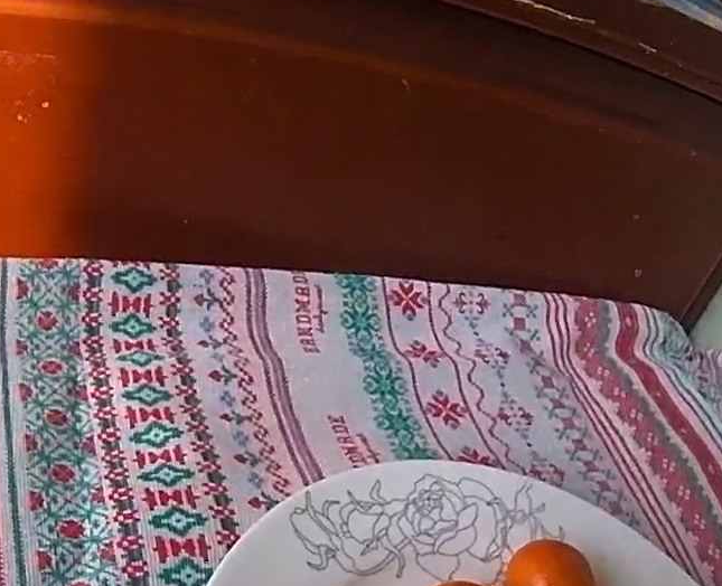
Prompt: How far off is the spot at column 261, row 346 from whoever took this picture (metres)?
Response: 0.316 m

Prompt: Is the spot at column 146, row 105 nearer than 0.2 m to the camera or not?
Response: No

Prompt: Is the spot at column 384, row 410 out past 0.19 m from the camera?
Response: Yes

